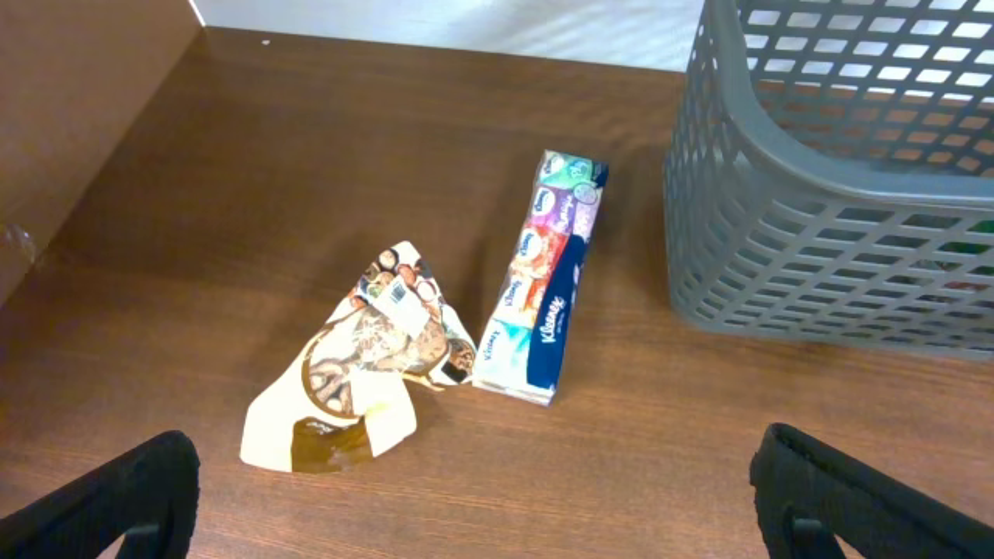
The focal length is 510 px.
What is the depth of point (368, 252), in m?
0.554
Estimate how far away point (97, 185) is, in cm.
59.9
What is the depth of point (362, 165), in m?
0.614
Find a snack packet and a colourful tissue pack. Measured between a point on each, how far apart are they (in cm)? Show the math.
Snack packet: at (330, 416), depth ~ 42.3 cm
Colourful tissue pack: at (522, 343), depth ~ 44.0 cm
Gap in the image plane ~ 17.3 cm
Depth gap = 44.0 - 42.3 = 1.7 cm
Total distance = sqrt(gap in the image plane**2 + depth gap**2) = sqrt(17.3**2 + 1.7**2) = 17.4 cm
